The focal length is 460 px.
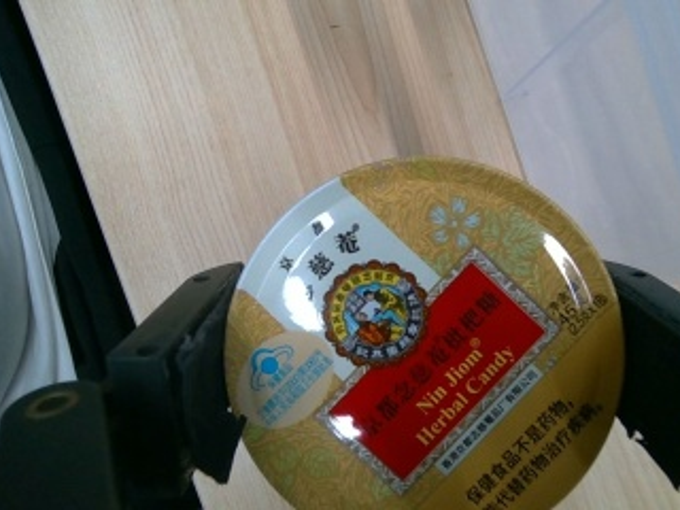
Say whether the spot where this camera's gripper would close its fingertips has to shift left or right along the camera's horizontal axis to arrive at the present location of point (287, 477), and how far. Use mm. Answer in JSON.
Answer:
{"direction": "left", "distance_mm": 26}

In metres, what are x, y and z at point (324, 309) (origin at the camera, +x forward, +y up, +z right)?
(0.076, -0.009, -0.002)

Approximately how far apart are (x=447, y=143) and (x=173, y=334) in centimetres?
16.1

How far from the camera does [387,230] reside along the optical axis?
0.074m

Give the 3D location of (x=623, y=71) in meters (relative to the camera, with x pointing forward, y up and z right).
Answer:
(0.204, 0.086, 0.132)

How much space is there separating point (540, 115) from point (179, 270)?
0.561ft

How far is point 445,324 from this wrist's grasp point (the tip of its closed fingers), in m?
0.038

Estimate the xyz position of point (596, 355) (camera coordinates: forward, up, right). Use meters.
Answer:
(0.073, -0.017, 0.043)

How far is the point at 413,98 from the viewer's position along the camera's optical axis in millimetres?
200

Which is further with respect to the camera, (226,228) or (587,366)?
(226,228)

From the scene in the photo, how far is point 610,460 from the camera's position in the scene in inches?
7.93

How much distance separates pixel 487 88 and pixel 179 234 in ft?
0.483

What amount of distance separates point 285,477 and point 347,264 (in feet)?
0.121

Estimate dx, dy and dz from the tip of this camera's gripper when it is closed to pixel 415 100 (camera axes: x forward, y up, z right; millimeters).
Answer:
(89, 74, 16)

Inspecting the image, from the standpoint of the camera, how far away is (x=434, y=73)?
201 millimetres

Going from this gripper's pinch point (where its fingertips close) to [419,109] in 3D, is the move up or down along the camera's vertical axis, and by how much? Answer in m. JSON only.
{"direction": "up", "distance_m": 0.070}

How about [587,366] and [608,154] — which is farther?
[608,154]

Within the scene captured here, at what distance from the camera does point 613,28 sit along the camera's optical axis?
0.671ft

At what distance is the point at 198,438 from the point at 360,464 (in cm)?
2.6

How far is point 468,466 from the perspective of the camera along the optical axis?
0.075 meters

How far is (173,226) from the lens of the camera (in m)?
0.194

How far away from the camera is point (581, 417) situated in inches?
2.91

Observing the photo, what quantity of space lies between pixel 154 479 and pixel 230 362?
0.065 feet

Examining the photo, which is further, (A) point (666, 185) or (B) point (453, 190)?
(A) point (666, 185)

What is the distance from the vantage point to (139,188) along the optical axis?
0.194 metres
